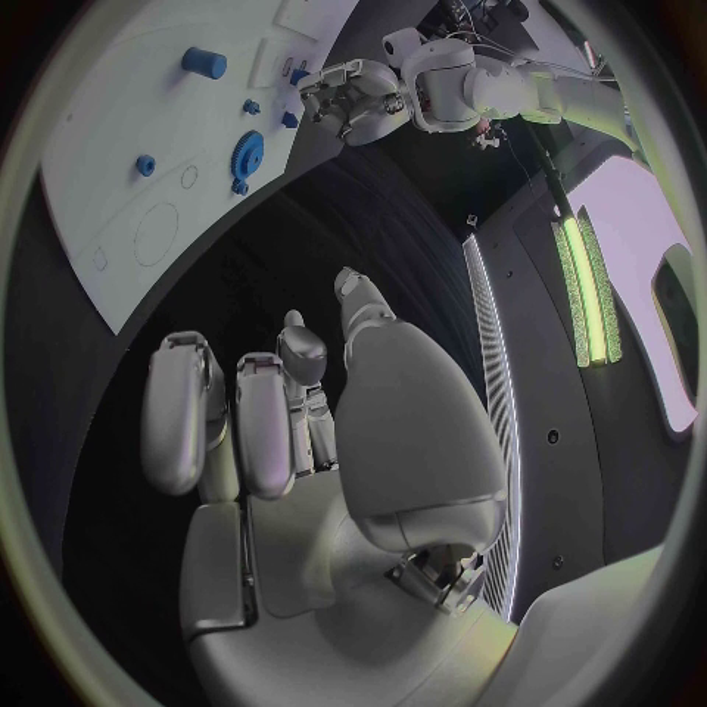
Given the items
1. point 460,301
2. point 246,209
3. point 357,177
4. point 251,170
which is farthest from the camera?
point 460,301

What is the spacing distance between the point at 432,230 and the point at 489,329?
102.5 cm

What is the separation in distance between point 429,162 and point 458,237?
106.6 cm

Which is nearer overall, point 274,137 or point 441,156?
point 274,137

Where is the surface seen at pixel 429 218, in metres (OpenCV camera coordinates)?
(0.943, -1.246, 2.001)

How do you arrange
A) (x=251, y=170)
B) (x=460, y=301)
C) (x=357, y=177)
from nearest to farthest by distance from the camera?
(x=251, y=170), (x=357, y=177), (x=460, y=301)

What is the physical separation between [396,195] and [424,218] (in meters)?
0.462

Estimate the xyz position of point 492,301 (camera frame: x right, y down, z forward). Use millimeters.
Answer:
(1536, -439, 1762)

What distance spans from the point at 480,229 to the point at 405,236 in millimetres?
2039

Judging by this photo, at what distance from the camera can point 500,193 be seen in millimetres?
2000

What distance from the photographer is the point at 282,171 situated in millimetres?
350

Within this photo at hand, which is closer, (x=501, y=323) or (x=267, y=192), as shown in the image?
(x=267, y=192)

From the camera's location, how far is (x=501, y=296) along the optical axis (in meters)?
1.676

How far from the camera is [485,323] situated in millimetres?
1742

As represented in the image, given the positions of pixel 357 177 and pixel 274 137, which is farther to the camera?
pixel 357 177

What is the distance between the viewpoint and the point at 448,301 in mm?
1507

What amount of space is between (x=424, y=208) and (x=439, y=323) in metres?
1.492

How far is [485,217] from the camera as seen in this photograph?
7.593 ft

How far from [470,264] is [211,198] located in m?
2.929

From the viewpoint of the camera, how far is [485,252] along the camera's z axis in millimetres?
2146

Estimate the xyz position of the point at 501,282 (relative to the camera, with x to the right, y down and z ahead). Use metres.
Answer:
(1.676, -0.619, 1.743)

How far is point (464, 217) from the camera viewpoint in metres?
2.424

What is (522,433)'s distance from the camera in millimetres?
1045
